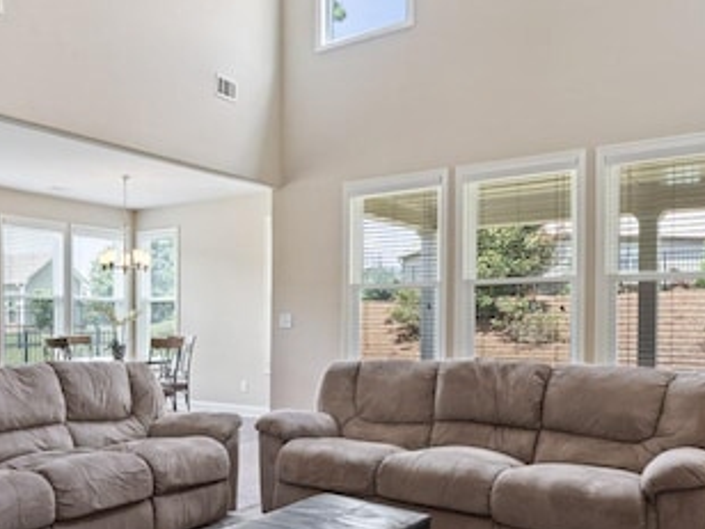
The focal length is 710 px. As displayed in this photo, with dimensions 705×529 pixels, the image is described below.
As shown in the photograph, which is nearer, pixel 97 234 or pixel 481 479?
pixel 481 479

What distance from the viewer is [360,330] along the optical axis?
6.76 metres

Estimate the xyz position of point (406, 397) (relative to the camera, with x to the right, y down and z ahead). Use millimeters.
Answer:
(306, 810, 4323)

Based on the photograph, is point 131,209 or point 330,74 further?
point 131,209

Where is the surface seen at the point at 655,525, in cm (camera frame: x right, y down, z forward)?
(123, 109, 309)

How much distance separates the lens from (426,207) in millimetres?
6531

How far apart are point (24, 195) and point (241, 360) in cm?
325

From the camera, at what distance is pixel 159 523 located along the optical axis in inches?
136

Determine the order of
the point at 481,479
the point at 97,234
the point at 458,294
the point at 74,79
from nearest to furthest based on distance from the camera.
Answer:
the point at 481,479 → the point at 74,79 → the point at 458,294 → the point at 97,234

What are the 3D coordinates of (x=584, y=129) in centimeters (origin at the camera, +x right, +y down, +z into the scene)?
(170, -99, 586)

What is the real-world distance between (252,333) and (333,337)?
6.08 feet

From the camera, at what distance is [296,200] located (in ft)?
23.6

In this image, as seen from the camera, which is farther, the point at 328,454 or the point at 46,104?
the point at 46,104

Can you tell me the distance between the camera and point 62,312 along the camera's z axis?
27.6ft

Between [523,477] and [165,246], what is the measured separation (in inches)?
269

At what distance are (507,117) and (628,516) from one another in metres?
3.84

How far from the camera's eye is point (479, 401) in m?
4.15

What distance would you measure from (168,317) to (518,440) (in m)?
6.22

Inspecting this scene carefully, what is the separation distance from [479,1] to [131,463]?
4.82m

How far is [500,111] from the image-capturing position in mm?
6206

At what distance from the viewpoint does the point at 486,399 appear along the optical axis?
414 centimetres

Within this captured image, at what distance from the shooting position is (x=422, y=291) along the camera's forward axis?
6.49 m

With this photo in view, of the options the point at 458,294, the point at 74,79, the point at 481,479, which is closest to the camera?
the point at 481,479
